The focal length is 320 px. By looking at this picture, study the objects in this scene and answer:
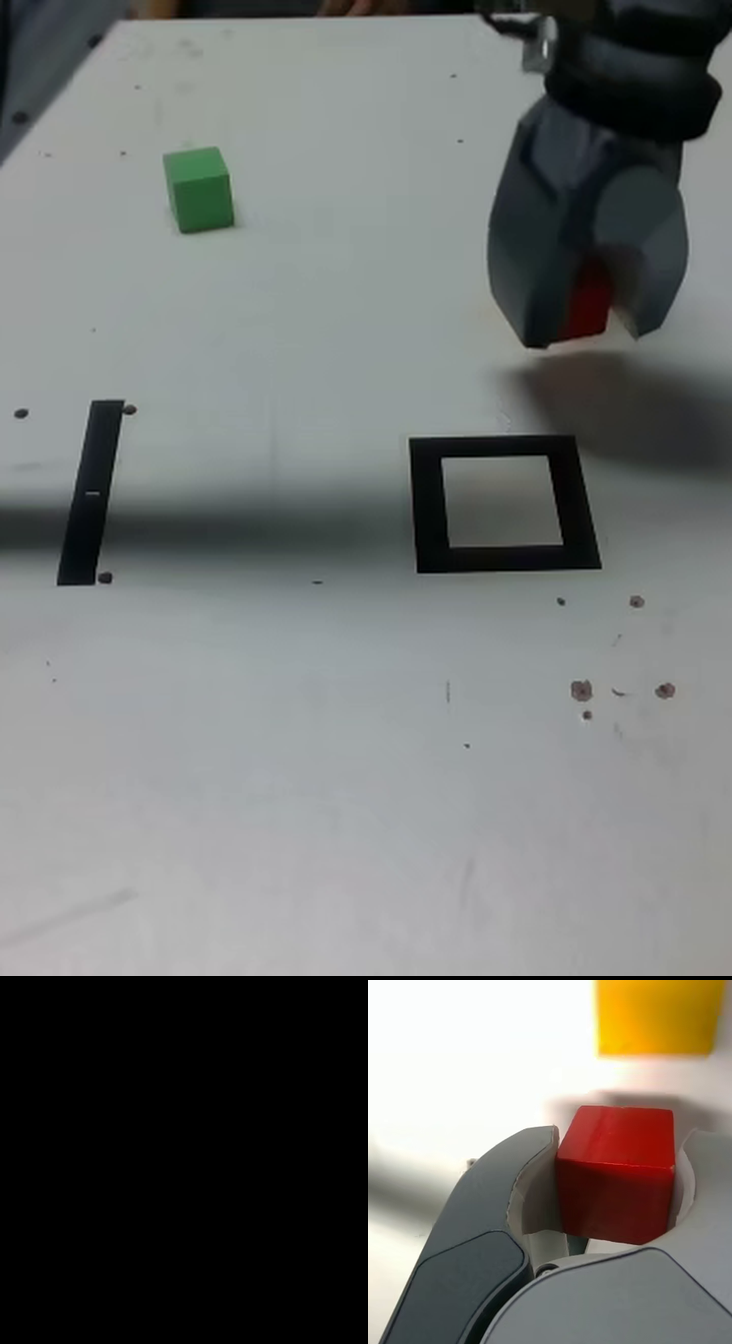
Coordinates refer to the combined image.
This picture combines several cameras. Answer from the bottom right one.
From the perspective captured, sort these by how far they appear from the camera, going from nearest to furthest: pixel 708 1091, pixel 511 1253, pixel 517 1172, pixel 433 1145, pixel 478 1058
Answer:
pixel 511 1253, pixel 517 1172, pixel 708 1091, pixel 478 1058, pixel 433 1145

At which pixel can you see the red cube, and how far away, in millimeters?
[614,1199], 109 millimeters

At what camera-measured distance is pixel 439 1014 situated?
16.6cm

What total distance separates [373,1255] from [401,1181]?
15.2cm

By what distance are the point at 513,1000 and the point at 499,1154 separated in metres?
0.090

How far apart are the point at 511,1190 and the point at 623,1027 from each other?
6.7 centimetres

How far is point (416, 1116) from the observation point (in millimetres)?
214

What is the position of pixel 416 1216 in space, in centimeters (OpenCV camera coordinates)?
(-11.9, 4.9, 28.7)

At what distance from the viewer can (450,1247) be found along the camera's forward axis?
7.4 centimetres

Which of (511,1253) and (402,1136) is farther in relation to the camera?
(402,1136)

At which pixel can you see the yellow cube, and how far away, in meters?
(659, 1009), 0.100 meters

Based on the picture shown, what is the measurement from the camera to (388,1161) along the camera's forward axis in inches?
9.89

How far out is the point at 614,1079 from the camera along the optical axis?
0.161 m

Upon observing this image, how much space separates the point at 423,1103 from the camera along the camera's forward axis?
0.677ft

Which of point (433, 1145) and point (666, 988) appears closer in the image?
point (666, 988)

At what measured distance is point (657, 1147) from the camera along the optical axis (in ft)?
0.350

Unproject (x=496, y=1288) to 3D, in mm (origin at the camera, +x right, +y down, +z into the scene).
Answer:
(-11, 25, 64)

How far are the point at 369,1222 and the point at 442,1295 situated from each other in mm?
300

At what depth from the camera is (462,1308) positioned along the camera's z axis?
0.061 meters
